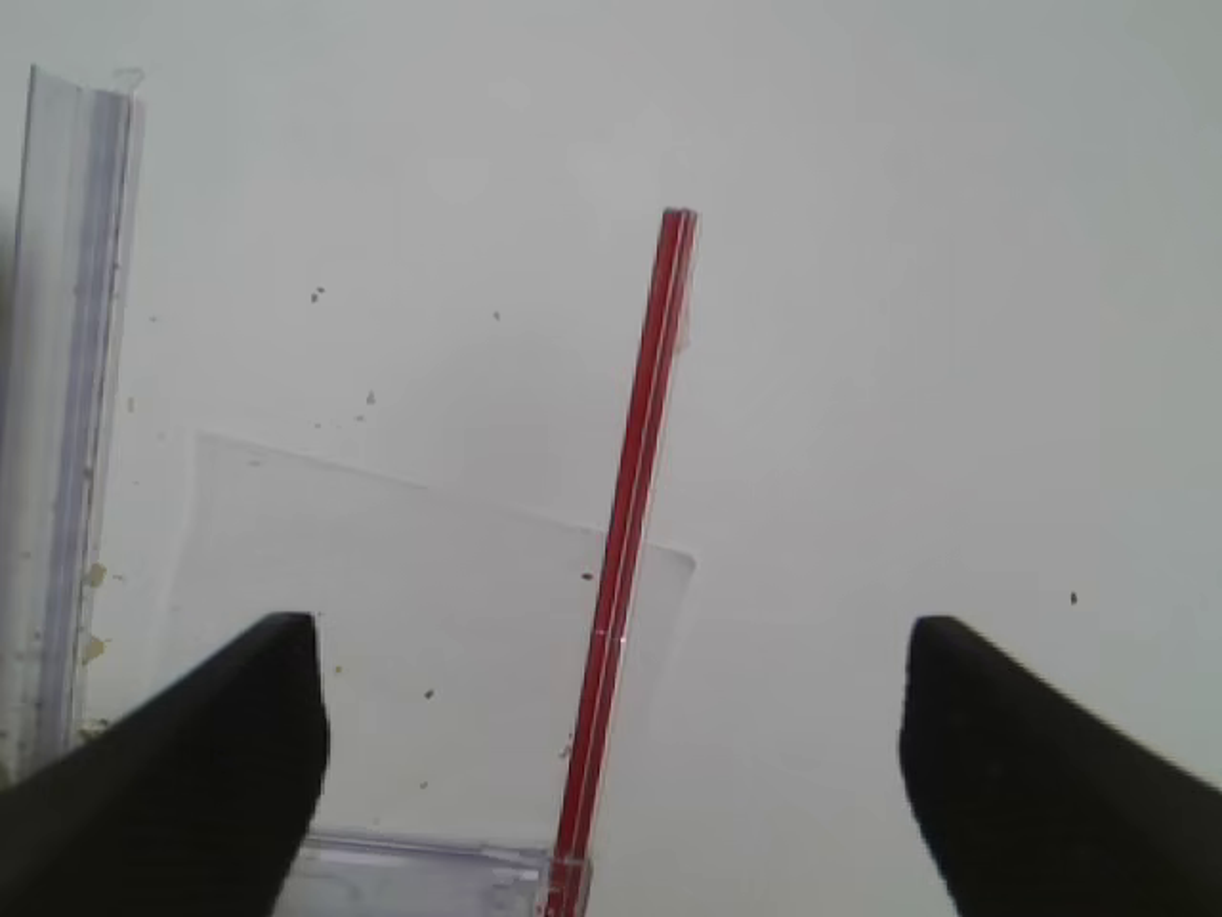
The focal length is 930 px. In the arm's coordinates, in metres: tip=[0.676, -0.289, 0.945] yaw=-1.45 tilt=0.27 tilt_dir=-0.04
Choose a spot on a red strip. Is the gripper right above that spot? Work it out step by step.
Red strip: pixel (629, 554)
Going straight down, the gripper lands at: (587, 470)
Error right in the image ≈ 0.013 m
Error up in the image ≈ -0.028 m
Image right, in the arm's axes = (cos(yaw), sin(yaw)) = (cos(-1.45), sin(-1.45)) = (0.121, -0.993)
Image up, in the arm's axes = (-sin(yaw), cos(yaw)) = (0.993, 0.121)
Move = error right × image right + error up × image up = 0.013 × (0.121, -0.993) + (-0.028) × (0.993, 0.121) = (-0.026, -0.016) m
Goal = tip + move = (0.676, -0.289) + (-0.026, -0.016) = (0.650, -0.305) m
Length of the move = √((-0.026)² + (-0.016)²) = 0.031 m
Lined up (within 0.02 m)? 0.031 ≥ 0.02, so no
